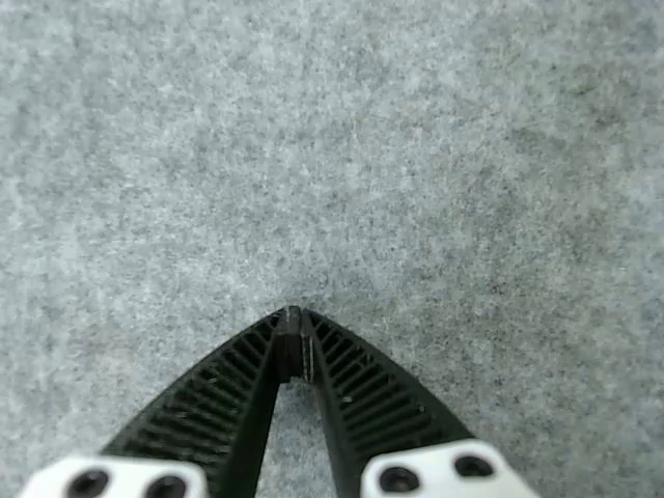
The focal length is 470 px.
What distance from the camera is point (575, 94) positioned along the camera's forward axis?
12.1 centimetres

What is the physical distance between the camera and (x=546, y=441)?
0.120 metres

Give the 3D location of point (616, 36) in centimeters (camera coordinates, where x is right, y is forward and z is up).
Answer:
(7.6, 12.0, 5.3)

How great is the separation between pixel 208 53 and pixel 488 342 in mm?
109

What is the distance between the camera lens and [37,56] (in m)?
0.138

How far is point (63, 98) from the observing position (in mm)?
136

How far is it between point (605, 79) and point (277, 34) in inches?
3.40

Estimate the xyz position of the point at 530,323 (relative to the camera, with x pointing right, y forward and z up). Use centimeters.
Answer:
(5.4, 12.1, -2.0)

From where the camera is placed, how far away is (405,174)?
125mm

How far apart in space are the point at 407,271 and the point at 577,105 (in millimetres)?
60

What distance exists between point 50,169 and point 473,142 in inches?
4.65

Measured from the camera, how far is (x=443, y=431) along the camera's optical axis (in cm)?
7.9

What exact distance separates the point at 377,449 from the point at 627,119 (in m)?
0.104

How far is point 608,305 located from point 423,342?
0.047 metres

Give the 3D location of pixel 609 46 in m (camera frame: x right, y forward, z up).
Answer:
(0.074, 0.120, 0.050)

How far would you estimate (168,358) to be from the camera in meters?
0.130

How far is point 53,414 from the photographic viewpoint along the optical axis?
133 mm

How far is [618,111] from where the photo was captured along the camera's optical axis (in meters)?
0.120
